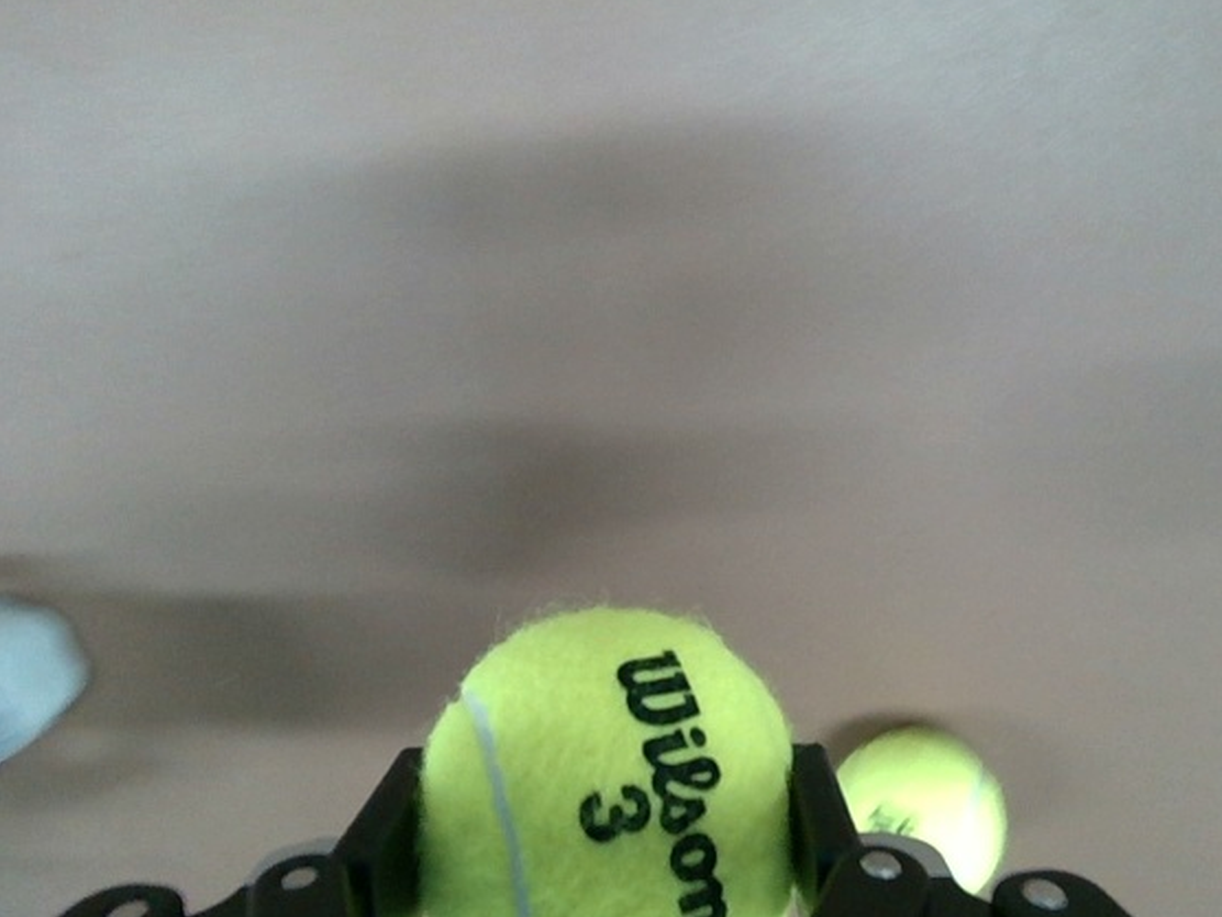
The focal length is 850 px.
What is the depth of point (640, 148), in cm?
28.9
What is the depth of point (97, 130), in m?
0.31
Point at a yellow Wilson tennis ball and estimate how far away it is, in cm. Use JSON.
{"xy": [612, 799], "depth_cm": 12.3}
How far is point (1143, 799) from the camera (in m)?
0.37
